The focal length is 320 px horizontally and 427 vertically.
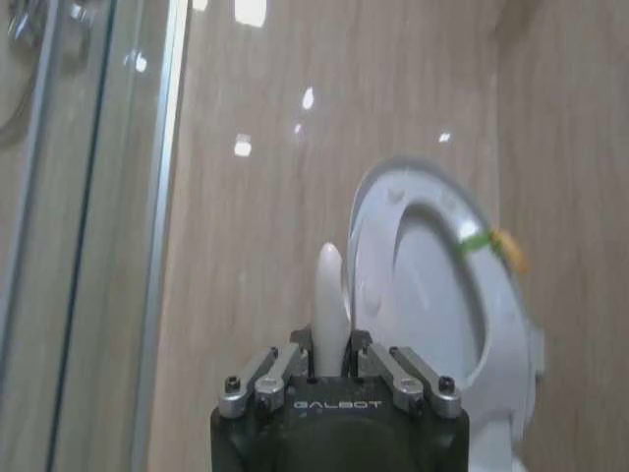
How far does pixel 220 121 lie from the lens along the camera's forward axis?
0.958 meters

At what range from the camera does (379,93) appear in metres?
1.088

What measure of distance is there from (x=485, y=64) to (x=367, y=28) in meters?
0.481

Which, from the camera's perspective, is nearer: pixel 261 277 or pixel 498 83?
pixel 261 277

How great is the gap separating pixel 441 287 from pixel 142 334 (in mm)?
735

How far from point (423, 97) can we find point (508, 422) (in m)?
0.818

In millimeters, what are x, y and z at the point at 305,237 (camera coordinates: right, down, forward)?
(-33, -6, 959)

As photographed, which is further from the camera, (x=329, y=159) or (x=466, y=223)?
(x=329, y=159)

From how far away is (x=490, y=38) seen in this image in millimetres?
1237

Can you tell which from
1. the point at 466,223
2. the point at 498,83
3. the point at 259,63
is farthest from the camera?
the point at 498,83

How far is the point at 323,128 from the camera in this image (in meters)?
1.022

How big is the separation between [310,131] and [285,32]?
266 millimetres

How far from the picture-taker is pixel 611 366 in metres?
0.760

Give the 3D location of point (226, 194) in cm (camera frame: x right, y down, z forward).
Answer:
(-26.1, -10.1, 93.3)

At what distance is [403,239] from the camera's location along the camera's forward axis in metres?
0.735

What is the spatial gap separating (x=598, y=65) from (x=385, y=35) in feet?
2.008

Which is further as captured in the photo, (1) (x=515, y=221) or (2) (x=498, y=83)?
(2) (x=498, y=83)

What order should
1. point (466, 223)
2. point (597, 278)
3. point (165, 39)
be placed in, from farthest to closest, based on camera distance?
1. point (165, 39)
2. point (597, 278)
3. point (466, 223)

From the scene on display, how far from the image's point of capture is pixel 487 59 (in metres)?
1.219

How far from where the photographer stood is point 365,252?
0.651 m

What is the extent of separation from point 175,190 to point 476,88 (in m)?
1.085

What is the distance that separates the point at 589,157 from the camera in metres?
0.847

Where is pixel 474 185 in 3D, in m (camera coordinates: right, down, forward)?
(0.552, -0.143, 1.108)
